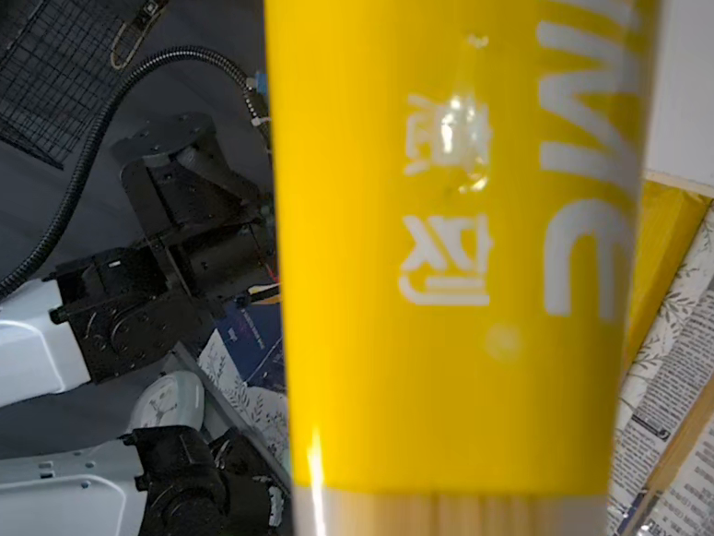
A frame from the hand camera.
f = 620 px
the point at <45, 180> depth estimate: 72.8 centimetres
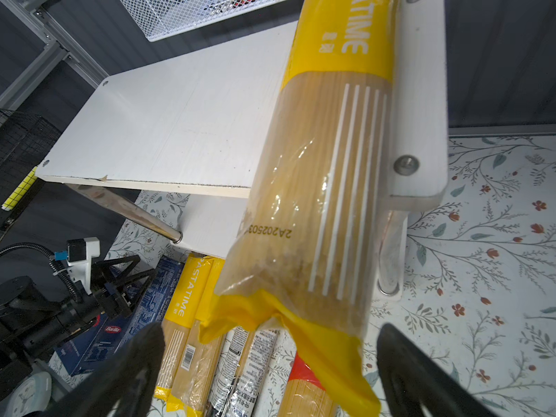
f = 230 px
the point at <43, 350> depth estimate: 37.1 centimetres
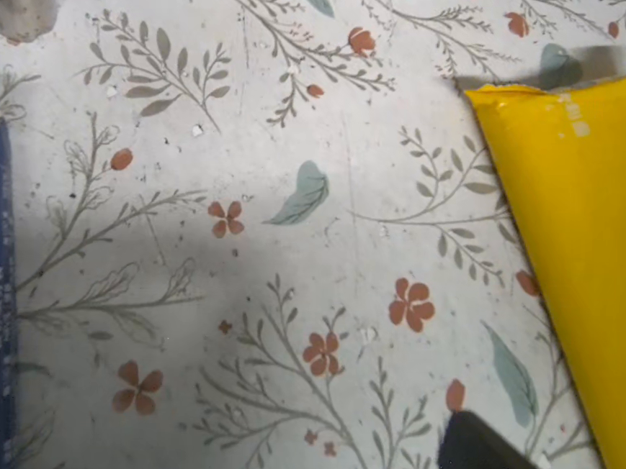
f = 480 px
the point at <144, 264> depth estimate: 14.3 centimetres
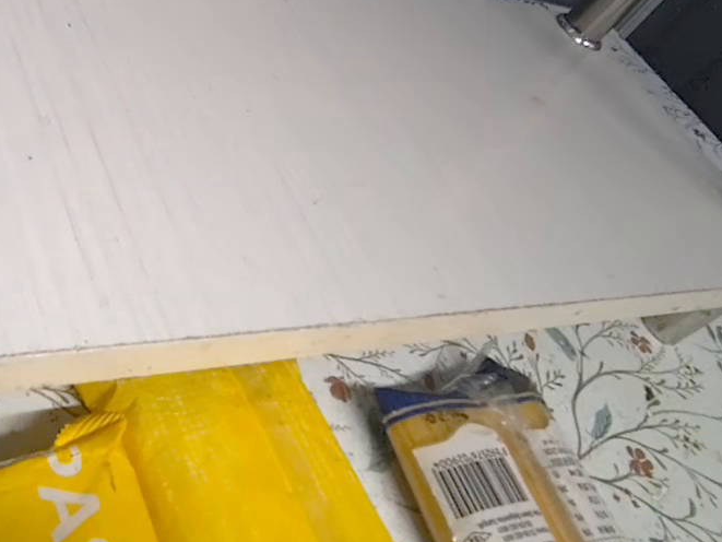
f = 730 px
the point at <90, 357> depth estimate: 16.7 centimetres
